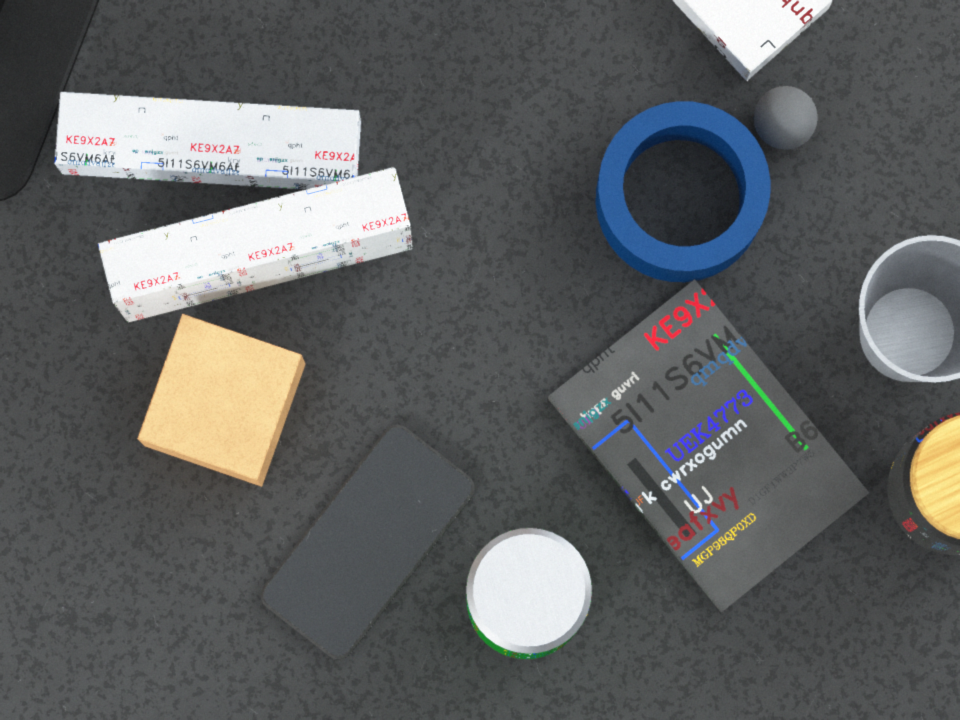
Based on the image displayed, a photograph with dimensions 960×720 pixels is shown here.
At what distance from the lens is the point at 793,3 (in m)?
2.068

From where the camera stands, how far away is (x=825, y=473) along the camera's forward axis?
204.8cm

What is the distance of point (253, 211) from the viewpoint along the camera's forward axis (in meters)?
1.989

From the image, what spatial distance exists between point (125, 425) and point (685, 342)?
354mm

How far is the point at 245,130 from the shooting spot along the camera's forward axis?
6.716 ft

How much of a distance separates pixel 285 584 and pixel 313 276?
19.5 cm

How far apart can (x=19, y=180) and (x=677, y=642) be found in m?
0.504

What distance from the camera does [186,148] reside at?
6.711 feet

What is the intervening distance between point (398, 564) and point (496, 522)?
6.7 cm

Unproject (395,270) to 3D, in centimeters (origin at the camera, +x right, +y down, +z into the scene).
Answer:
(-5.3, -5.6, 207.6)

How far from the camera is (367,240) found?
200.0 cm

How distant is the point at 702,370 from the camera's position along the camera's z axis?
2.055 meters

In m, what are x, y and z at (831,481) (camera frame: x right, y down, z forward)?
(0.218, 0.076, 2.047)

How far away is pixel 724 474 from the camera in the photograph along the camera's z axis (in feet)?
6.717
